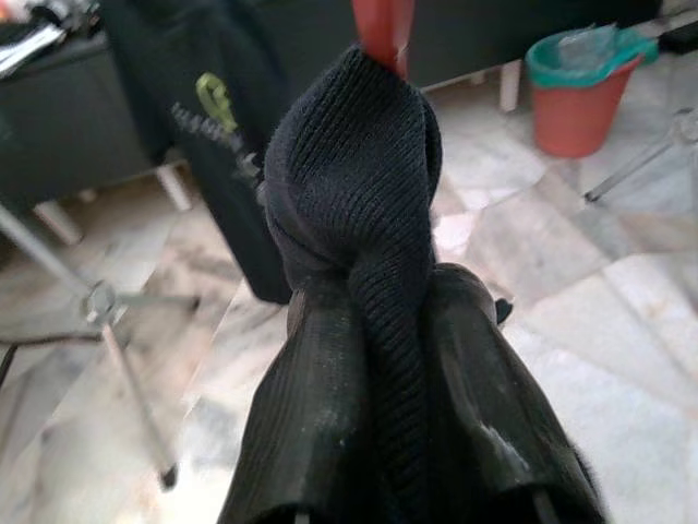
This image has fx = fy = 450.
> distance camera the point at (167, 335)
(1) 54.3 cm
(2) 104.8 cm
2
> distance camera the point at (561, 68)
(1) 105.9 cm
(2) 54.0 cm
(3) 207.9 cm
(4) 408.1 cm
1
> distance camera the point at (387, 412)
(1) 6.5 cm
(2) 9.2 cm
1
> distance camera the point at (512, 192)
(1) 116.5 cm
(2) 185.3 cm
1
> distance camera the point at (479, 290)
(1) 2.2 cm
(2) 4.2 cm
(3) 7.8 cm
3
